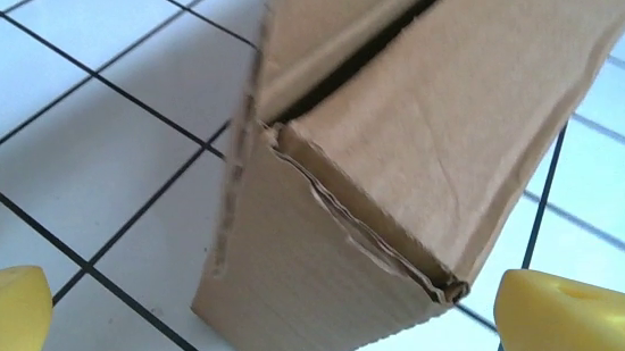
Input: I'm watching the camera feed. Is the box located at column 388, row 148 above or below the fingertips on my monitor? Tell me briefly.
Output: The box located at column 388, row 148 appears above the fingertips in the photo.
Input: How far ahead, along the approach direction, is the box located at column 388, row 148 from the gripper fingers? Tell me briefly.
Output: 11mm along the approach axis.
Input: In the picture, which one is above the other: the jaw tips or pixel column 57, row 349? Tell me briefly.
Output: In the picture, the jaw tips are above pixel column 57, row 349.
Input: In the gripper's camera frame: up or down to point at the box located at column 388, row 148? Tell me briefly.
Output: Up, in the image.
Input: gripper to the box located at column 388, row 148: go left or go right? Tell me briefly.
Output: Right, I think.
